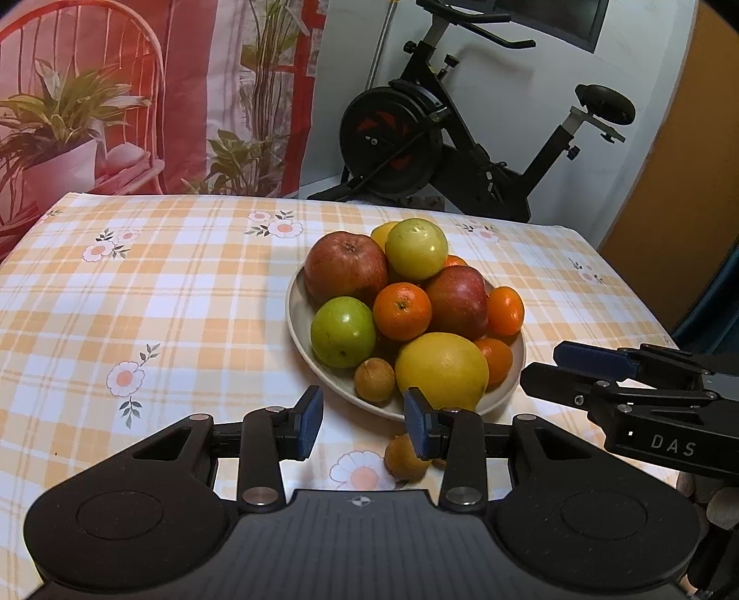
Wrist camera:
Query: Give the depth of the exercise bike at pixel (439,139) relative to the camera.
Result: About 113.3 centimeters.
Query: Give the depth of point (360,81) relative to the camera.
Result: About 131.0 centimeters.
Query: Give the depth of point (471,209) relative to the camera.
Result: About 123.7 centimeters.
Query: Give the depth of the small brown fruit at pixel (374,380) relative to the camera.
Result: About 21.2 centimeters.
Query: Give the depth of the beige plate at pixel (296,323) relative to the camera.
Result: About 24.5 centimeters.
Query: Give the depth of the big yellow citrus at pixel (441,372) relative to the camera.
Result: About 19.6 centimeters.
